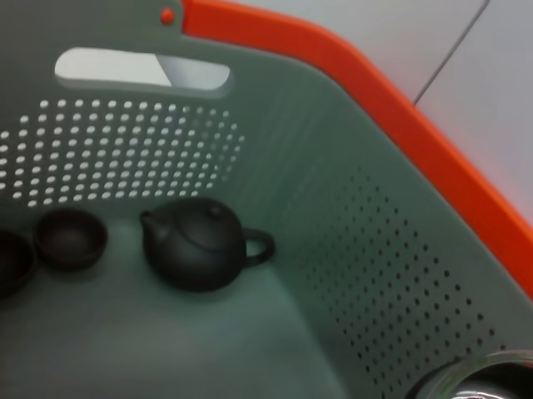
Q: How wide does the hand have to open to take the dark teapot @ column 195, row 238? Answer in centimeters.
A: 7.4 cm
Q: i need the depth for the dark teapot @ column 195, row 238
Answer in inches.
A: 14.2 in
